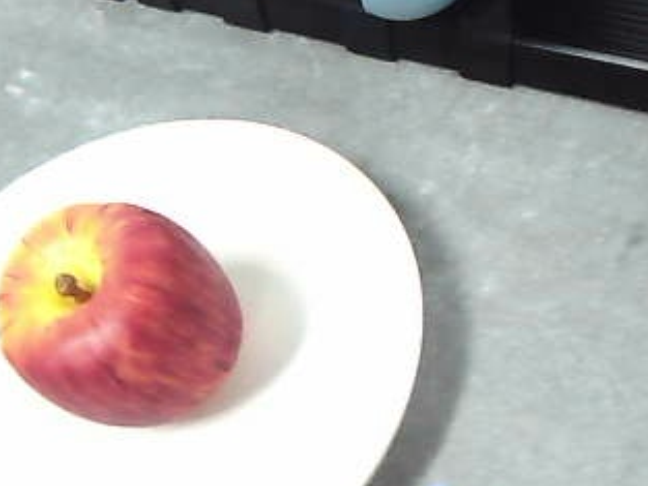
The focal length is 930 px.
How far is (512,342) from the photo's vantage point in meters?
0.319

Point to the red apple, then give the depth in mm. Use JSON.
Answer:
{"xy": [119, 313], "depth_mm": 289}

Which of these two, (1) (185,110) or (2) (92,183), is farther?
(1) (185,110)

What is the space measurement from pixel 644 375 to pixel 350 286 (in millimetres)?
108

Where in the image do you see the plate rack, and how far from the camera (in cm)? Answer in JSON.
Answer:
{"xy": [646, 15], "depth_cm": 38.3}

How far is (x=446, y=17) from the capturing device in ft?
1.261

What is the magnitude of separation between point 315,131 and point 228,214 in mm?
57

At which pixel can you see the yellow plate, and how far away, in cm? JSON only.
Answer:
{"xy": [276, 447], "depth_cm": 31.7}

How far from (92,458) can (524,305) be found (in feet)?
0.527

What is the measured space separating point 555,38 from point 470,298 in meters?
0.124

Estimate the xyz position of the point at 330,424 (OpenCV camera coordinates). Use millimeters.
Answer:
(2, 61, 311)

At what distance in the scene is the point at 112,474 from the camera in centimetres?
32.8

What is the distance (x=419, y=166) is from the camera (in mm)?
377

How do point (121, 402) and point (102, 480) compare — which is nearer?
point (121, 402)

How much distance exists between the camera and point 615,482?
0.279m

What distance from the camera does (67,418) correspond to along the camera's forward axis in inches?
13.66

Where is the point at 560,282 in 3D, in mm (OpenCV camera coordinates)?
(84, 14, 327)

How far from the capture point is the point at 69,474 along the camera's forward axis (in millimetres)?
333

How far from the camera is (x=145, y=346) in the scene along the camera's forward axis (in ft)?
0.952

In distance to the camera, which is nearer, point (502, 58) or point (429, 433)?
point (429, 433)
